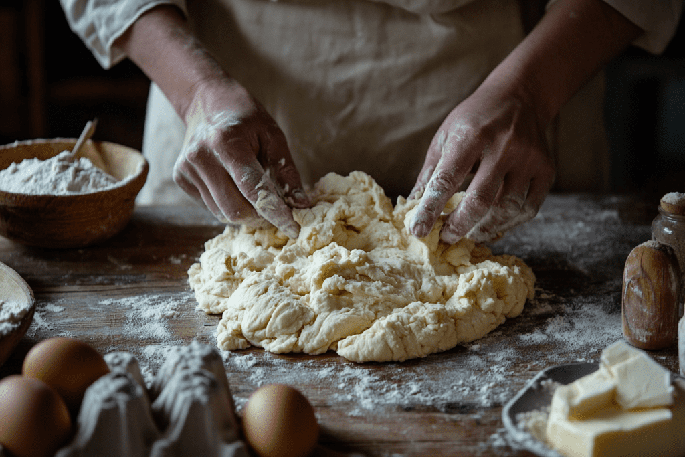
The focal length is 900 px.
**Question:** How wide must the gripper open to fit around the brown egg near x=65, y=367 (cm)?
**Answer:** roughly 4 centimeters

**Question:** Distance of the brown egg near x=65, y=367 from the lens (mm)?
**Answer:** Somewhere near 655 millimeters.

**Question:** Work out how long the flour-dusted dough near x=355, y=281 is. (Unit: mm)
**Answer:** It's about 320 millimeters long.

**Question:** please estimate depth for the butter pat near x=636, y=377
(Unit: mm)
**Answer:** About 651 millimeters.

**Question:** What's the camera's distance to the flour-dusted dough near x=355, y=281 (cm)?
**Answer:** Depth: 82 centimeters.

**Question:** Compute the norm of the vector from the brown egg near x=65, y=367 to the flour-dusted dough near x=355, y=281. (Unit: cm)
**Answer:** 28 centimeters or so.

